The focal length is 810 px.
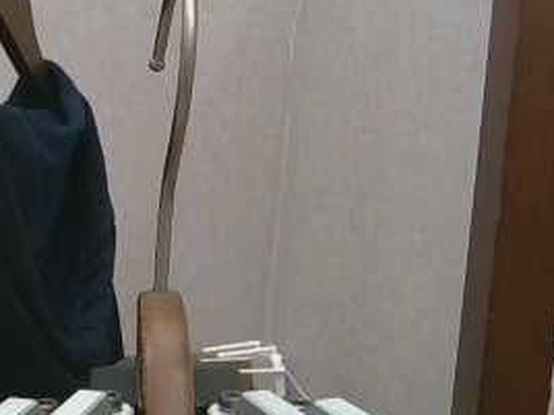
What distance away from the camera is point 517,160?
1.402 feet

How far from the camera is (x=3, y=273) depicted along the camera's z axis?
0.358 meters

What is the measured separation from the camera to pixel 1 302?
0.357 meters

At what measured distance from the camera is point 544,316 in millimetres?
432

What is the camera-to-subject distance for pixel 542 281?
0.433 m

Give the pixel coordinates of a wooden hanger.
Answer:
(166, 389)

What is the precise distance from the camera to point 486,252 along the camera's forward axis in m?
0.429
